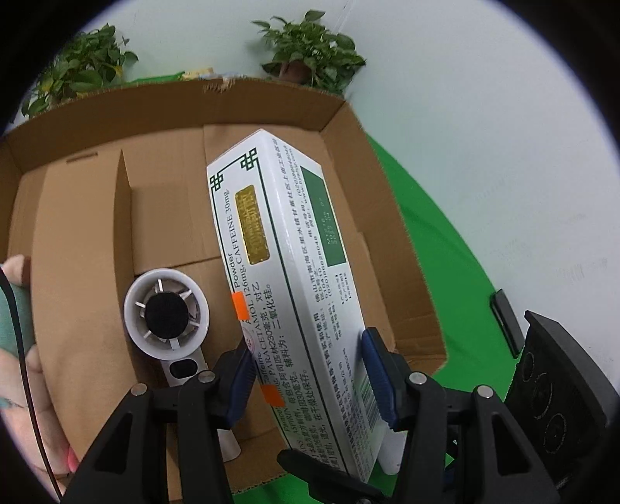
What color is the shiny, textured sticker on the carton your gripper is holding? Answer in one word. Gold
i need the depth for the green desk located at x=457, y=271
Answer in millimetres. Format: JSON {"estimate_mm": 452}
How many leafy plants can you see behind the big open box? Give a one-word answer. Two
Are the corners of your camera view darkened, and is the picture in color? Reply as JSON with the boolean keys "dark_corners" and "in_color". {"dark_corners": true, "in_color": true}
